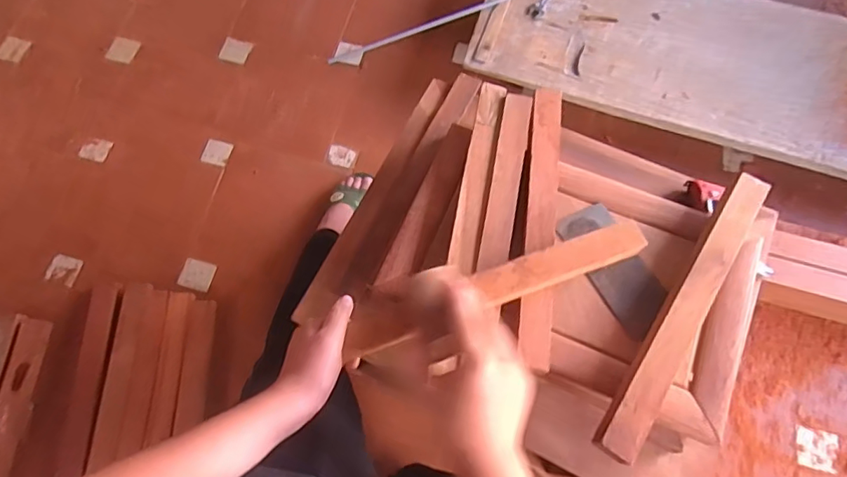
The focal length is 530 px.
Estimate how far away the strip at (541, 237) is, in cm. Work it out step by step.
Edge pixels: (546, 89), (532, 367)
True span ≈ 30.5 cm
Apparent span = √((546 − 532)² + (367 − 89)²) = 278 px
Depth = focal length × true span / apparent span = 530 × 30.5 / 278 = 58.1 cm
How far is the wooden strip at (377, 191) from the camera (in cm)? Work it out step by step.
Edge pixels: (446, 81), (305, 320)
True span ≈ 36.6 cm
Apparent span = √((446 − 305)² + (320 − 81)²) = 277 px
Depth = focal length × true span / apparent span = 530 × 36.6 / 277 = 70.0 cm
